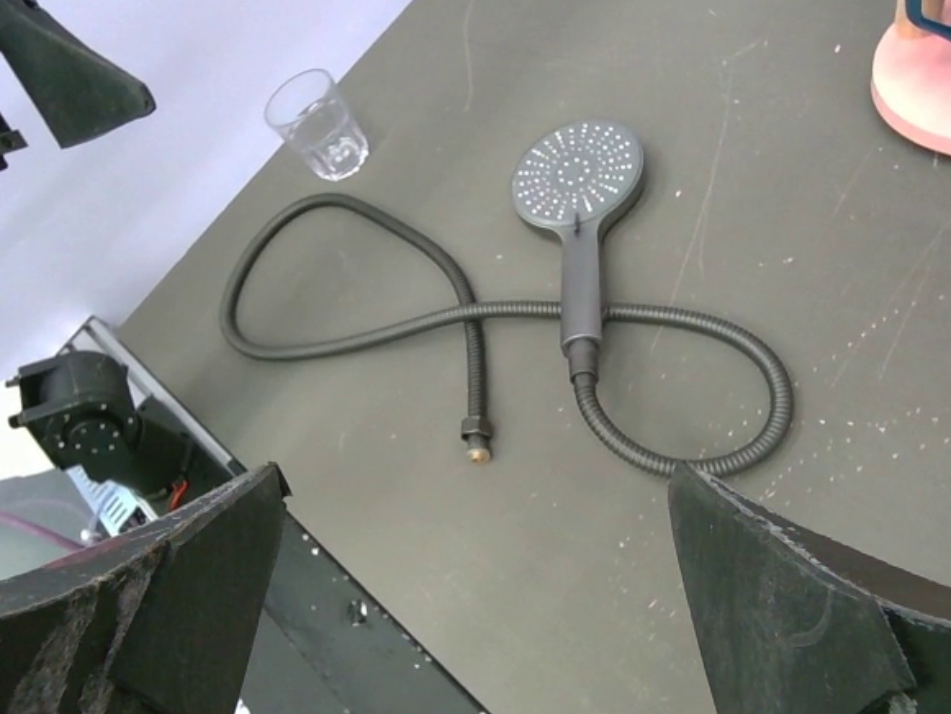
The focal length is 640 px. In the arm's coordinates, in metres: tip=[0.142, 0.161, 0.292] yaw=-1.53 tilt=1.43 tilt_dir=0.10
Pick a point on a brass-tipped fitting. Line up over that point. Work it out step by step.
Brass-tipped fitting: at (475, 442)
Spot straight below the gripper: (661, 657)
Offset right in the picture ~ -0.114 m
Offset up in the picture ~ 0.153 m
Picture right, in the arm's axes = (cos(yaw), sin(yaw)) = (cos(-1.53), sin(-1.53)) = (0.041, -0.999)
Picture up, in the arm's axes = (-sin(yaw), cos(yaw)) = (0.999, 0.041)
Move = offset right * picture right + offset up * picture up = -0.114 * (0.041, -0.999) + 0.153 * (0.999, 0.041) = (0.148, 0.120) m
Goal = tip + move = (0.142, 0.161) + (0.148, 0.120) = (0.290, 0.281) m
Distance to move = sqrt(0.148**2 + 0.120**2) = 0.191 m
Lined up already (within 0.02 m)? 0.191 >= 0.02, so no
